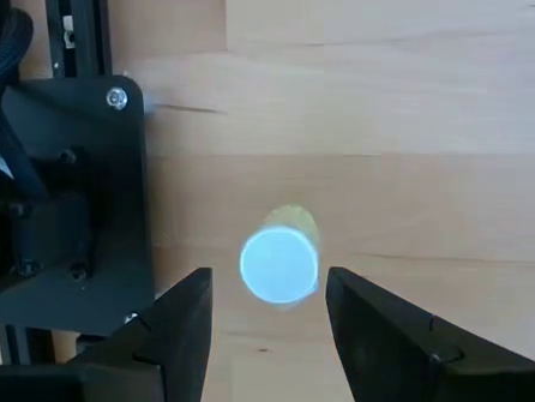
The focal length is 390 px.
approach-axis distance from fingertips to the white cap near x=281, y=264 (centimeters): 2.1
